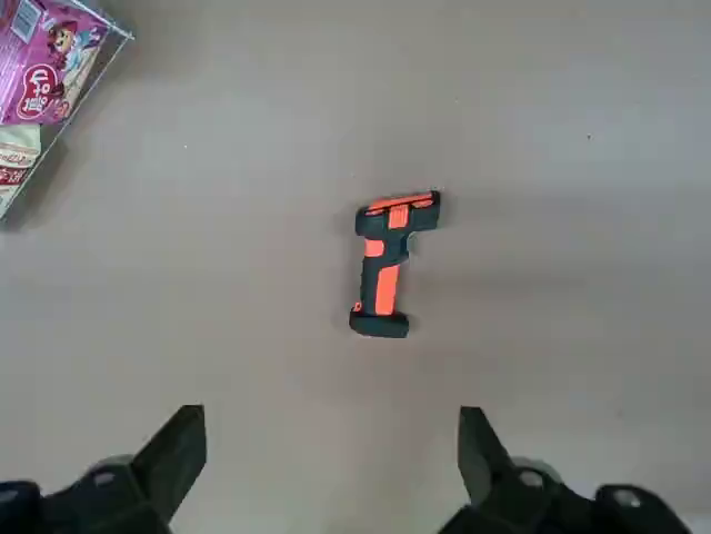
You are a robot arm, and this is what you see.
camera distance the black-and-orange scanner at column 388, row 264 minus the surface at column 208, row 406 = -0.101 meters.
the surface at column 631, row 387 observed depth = 0.617 meters.
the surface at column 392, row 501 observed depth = 0.667 meters.
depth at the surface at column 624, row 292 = 0.584 meters.
